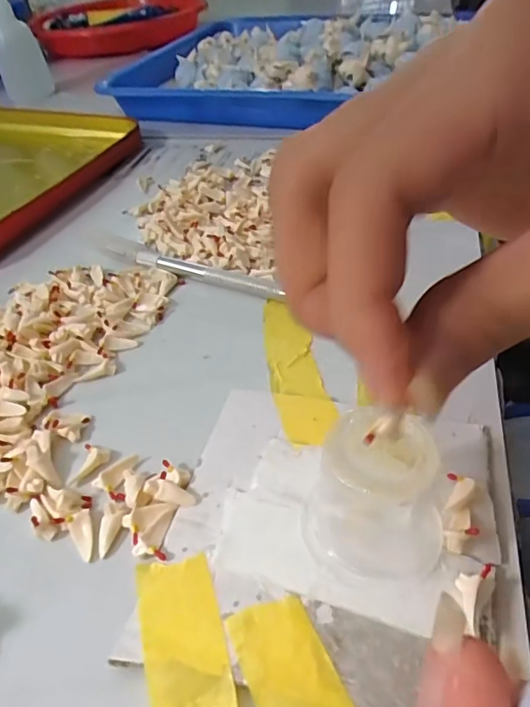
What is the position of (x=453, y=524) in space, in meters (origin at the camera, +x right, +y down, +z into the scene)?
(0.052, 0.047, 0.148)

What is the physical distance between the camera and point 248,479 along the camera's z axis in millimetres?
166

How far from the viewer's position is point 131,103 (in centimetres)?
41.2

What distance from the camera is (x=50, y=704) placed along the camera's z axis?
0.129 metres

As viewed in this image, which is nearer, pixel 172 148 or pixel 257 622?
pixel 257 622

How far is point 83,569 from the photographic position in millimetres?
153

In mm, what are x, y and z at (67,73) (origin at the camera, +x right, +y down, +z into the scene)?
(-222, -314, 586)

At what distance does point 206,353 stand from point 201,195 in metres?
0.133

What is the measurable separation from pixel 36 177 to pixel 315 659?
0.358 m

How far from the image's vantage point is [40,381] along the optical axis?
8.13 inches

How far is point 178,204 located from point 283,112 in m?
0.125

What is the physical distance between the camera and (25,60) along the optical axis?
48.5cm

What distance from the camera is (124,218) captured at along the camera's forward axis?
30.5 cm

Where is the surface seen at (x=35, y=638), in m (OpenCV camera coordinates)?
(-0.060, 0.075, 0.140)

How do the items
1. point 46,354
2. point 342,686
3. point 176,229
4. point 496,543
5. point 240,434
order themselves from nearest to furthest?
point 342,686, point 496,543, point 240,434, point 46,354, point 176,229

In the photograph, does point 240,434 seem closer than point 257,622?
No

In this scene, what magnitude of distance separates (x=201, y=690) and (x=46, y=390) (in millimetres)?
122

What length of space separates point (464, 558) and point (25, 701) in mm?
116

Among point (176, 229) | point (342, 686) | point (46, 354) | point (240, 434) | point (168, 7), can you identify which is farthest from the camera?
point (168, 7)

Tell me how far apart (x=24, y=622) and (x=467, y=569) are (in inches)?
4.69

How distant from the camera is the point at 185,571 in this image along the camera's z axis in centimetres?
14.6

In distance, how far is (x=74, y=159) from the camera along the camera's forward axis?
0.390 meters
